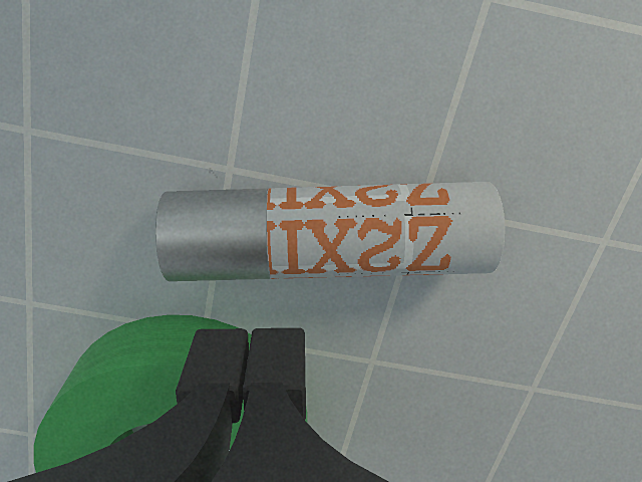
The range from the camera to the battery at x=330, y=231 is 99 millimeters.
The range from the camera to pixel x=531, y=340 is 132 millimeters.
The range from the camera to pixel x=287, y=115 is 107 millimeters.
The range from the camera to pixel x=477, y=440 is 145 millimeters.
